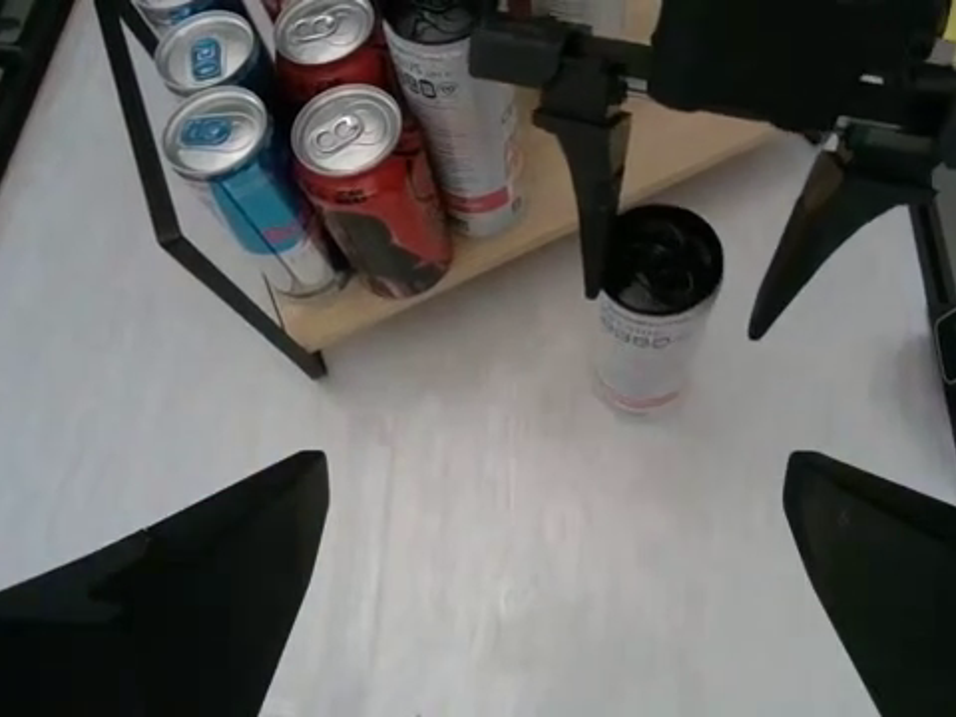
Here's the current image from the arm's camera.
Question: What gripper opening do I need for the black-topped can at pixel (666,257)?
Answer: ~4.7 cm

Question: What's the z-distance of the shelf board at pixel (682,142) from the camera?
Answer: ~42.7 cm

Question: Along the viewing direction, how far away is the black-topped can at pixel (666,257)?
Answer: ~27.3 cm

